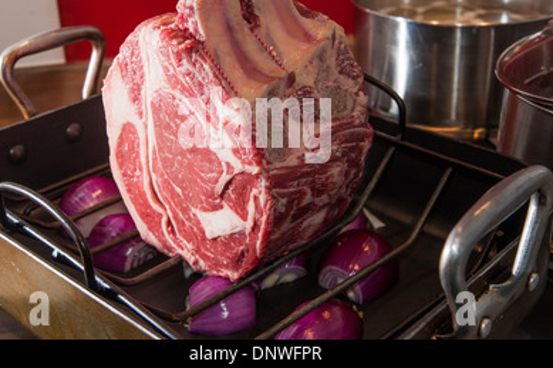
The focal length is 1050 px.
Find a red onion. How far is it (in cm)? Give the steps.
Position in the image: (326, 323)
Edge pixels: (276, 336), (360, 317)
Apparent size = sqrt((360 - 276)^2 + (336 - 317)^2) = 86 px
Real size: about 5.9 cm
Distance from the camera = focal length * real size / apparent size = 1050 * 5.9 / 86 = 72.0 cm
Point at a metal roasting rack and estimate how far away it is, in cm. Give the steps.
Position in the image: (108, 284)
Edge pixels: (2, 225), (501, 178)
Apparent size = sqrt((501 - 2)^2 + (225 - 178)^2) = 501 px
Real size: about 36.3 cm
Distance from the camera = focal length * real size / apparent size = 1050 * 36.3 / 501 = 76.1 cm
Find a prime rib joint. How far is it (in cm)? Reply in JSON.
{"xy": [222, 125], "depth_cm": 71.0}
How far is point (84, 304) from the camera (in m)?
0.687
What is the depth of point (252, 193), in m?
0.722
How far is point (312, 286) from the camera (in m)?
0.791
